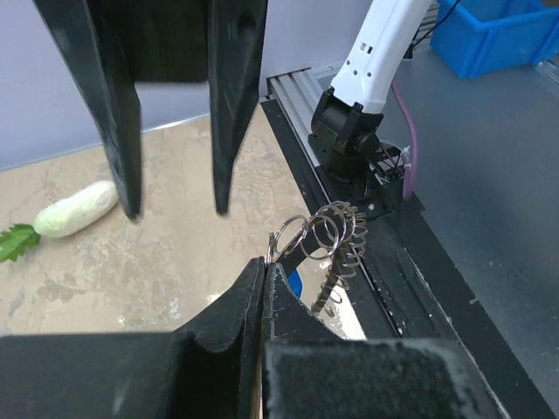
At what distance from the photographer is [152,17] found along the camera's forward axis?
0.146m

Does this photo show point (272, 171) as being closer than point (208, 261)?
No

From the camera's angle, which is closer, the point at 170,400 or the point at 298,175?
the point at 170,400

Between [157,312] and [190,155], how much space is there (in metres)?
0.287

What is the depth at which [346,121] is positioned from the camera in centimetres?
43.4

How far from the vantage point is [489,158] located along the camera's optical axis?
1.844 feet

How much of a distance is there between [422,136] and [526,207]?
198mm

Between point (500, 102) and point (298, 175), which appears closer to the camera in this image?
point (298, 175)

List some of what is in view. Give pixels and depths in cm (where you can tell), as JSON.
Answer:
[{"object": "wire ring", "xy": [286, 240]}, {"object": "white radish", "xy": [77, 209], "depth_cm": 51.1}]

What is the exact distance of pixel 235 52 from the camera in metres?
0.136

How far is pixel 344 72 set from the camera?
1.391ft

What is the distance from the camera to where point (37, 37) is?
53.6 centimetres

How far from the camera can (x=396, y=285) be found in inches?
17.88

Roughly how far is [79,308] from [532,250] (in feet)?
2.069

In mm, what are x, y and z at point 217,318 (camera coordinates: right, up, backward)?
(-17, -26, -85)

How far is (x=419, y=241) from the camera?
19.06 inches

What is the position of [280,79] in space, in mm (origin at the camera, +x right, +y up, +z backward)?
(-9, 283, -726)

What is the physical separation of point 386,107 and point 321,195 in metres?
0.242
